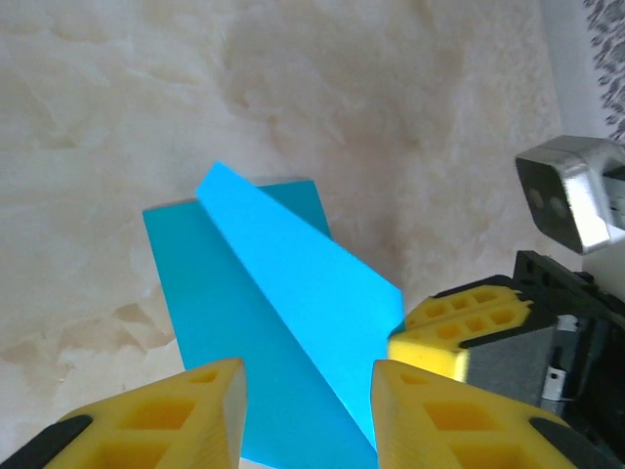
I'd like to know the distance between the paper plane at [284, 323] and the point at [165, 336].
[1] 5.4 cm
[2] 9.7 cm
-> [1]
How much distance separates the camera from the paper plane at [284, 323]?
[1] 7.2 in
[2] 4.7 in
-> [1]
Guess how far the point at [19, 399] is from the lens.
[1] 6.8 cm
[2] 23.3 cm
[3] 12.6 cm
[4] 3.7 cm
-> [3]
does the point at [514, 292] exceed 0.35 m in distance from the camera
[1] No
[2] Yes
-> [1]
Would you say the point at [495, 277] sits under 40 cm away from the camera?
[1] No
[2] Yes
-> [2]
